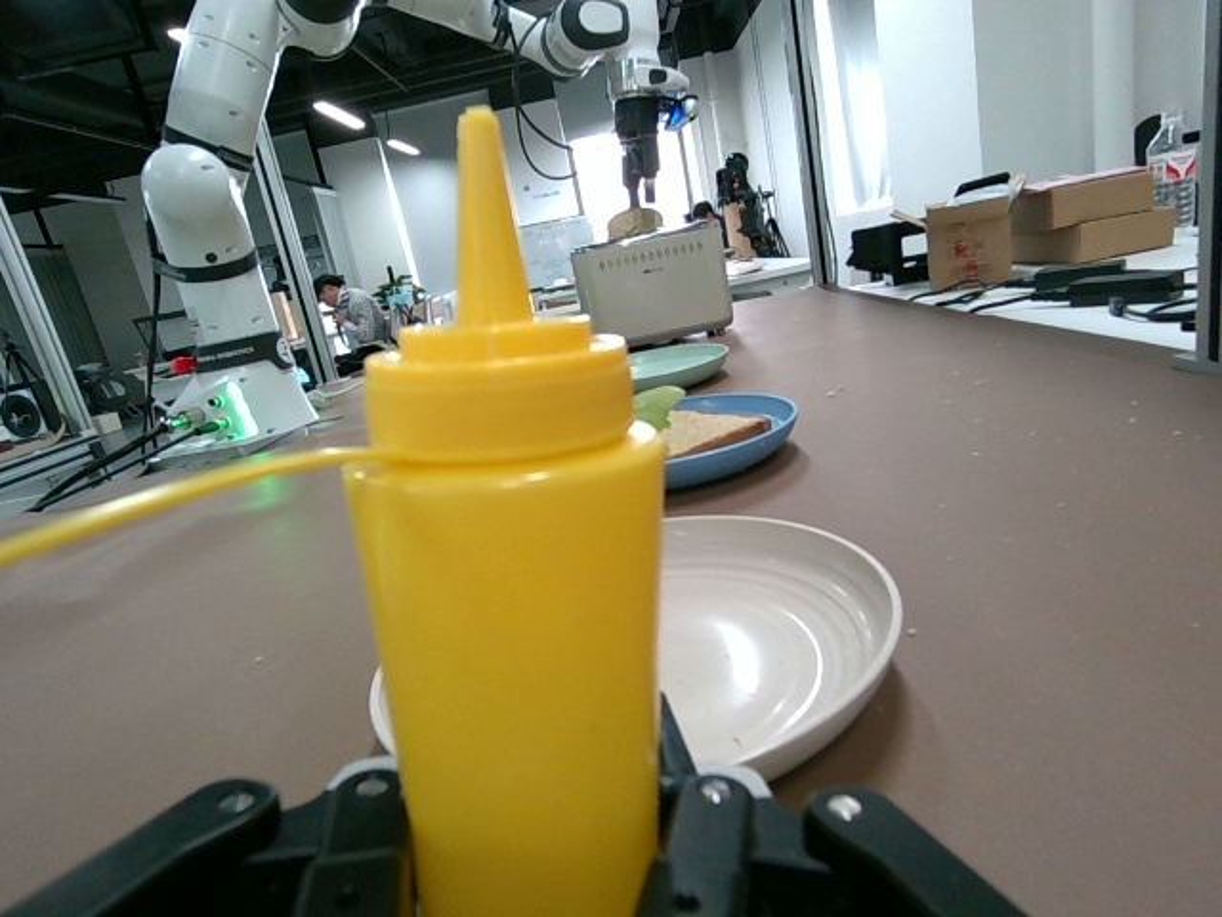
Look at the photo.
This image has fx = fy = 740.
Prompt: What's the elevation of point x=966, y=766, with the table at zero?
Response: Its height is 0.0 cm.

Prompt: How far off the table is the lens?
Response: It's 16.0 cm up.

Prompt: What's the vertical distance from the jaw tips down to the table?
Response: I'd estimate 6.2 cm.

